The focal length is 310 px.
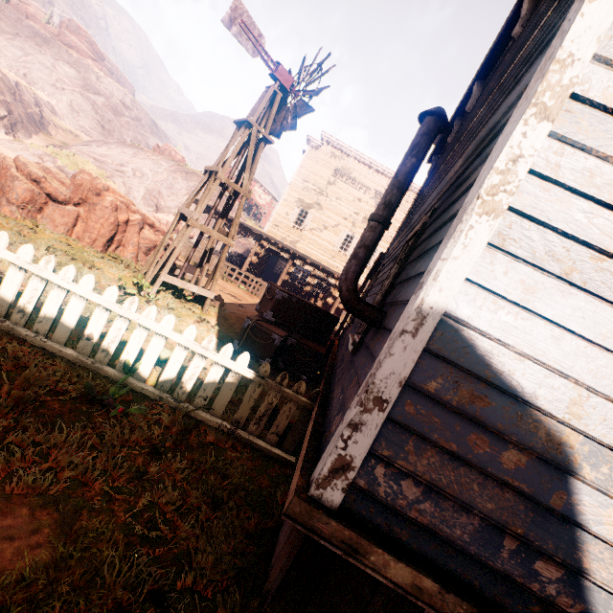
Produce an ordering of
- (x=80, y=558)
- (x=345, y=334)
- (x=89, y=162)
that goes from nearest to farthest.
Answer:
(x=80, y=558)
(x=345, y=334)
(x=89, y=162)

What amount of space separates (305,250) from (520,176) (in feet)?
74.0

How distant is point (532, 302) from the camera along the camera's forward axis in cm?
159

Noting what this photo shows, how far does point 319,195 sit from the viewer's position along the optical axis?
23484 mm

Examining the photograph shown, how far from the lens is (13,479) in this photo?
206cm

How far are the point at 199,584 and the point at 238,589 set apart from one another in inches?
12.9

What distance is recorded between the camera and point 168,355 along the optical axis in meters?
4.92

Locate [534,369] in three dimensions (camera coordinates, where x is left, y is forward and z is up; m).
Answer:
(-1.19, 1.60, -0.33)

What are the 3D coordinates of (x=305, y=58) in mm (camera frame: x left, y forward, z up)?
(44, 9312, 7523)

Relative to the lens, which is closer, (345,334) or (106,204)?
(345,334)

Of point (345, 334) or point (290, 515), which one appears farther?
point (345, 334)

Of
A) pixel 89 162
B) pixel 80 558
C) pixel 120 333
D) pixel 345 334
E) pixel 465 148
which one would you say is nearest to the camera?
pixel 80 558

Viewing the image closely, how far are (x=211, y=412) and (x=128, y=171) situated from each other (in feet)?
121

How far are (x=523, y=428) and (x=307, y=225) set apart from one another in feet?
75.7

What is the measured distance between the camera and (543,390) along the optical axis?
1.59 metres

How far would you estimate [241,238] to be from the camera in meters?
38.4

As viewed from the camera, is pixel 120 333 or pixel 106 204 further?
pixel 106 204

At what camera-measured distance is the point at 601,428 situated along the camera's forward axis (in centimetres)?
155

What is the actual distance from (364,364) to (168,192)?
3727 centimetres

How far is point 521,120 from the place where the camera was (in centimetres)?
158

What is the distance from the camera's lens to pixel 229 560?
2350 mm

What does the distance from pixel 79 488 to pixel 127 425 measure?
2.77 ft

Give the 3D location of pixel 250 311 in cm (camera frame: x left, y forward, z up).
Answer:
(242, 1326, -23)
